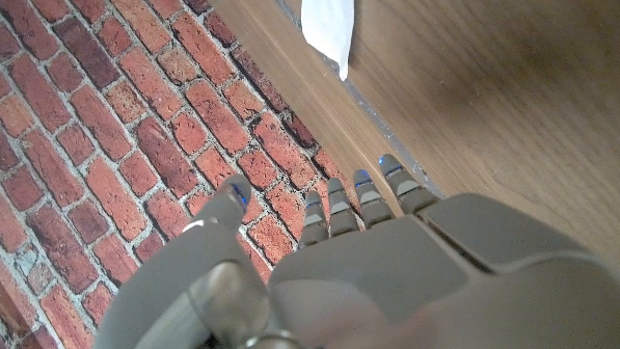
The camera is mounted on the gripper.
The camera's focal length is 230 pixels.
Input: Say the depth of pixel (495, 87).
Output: 137mm
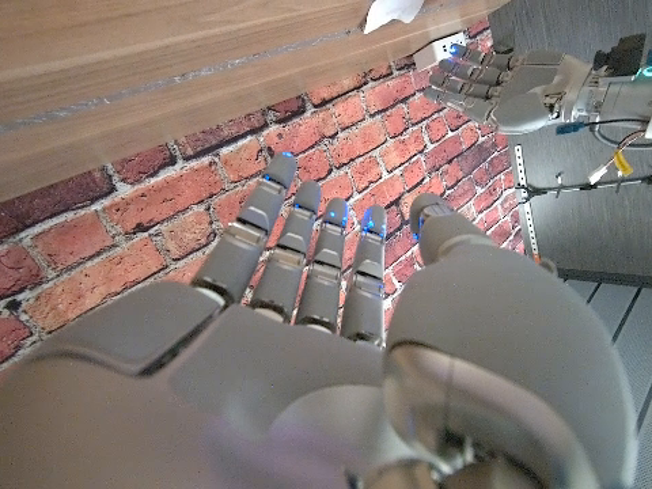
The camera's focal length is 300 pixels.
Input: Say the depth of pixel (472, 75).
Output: 424mm
